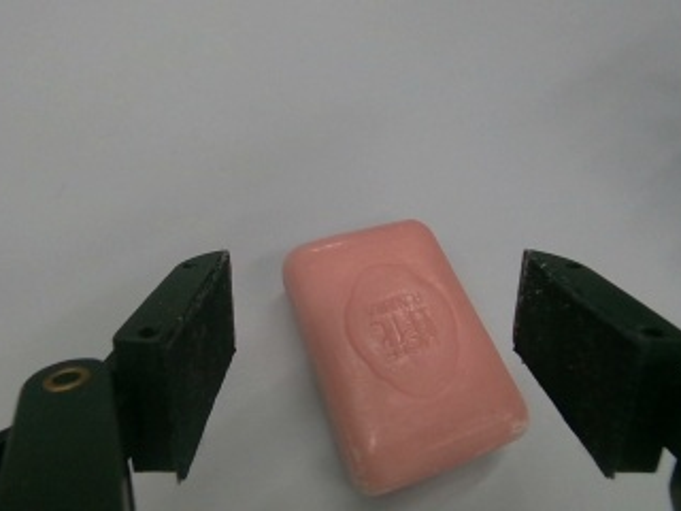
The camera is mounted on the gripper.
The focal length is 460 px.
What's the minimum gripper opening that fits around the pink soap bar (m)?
The real width of the pink soap bar is roughly 0.049 m.

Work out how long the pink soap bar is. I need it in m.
At full length, the pink soap bar measures close to 0.074 m.

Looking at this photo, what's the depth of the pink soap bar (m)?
In this image, the depth of the pink soap bar is roughly 0.124 m.

